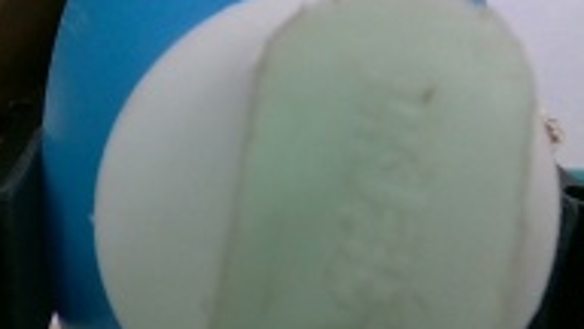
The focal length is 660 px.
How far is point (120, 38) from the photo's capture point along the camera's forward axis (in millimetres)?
78

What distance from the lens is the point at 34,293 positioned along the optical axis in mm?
87

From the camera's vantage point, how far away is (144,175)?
6.3 centimetres

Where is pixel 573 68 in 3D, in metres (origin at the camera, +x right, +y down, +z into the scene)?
(0.138, -0.049, 0.351)

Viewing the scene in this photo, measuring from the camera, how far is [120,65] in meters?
0.077

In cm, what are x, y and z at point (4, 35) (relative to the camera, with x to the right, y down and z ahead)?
(-8.7, -3.9, 18.7)

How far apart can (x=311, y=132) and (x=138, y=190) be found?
0.060ft

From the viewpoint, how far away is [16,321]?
0.266 feet

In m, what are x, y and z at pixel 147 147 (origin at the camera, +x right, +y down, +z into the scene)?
(-0.014, -0.002, 0.062)

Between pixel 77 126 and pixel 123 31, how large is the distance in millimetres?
14

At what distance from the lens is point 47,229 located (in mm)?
89

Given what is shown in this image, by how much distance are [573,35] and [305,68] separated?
0.326 meters

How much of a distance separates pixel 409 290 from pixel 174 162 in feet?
0.080

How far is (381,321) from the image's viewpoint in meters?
0.064

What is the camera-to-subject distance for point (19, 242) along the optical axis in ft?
0.262

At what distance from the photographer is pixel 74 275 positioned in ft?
0.285
